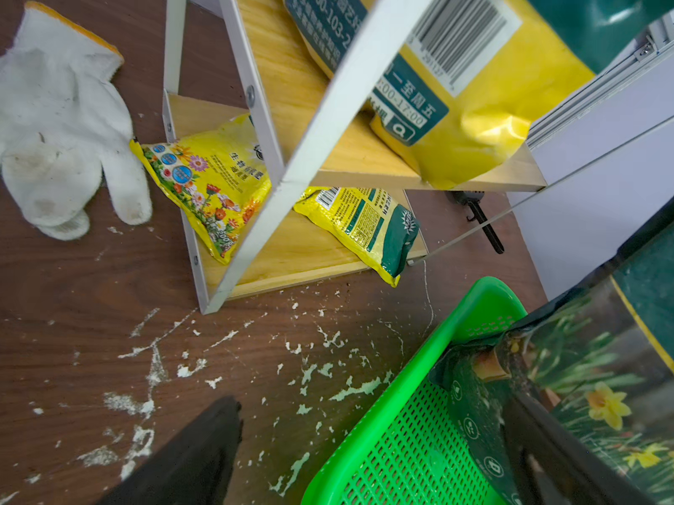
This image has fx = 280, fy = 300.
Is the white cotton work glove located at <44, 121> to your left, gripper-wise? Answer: Yes
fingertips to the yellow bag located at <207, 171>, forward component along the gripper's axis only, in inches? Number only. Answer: 7.0
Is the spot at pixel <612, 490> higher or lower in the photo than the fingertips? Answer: Lower
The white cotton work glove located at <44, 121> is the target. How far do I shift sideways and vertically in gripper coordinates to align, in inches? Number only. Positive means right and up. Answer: -9.8, 2.8
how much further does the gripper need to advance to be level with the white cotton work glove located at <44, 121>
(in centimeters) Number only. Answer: 17.5
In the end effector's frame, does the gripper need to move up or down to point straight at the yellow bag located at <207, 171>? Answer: up
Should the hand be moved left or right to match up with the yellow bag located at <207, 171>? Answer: left
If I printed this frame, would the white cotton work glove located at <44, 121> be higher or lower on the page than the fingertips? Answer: Higher
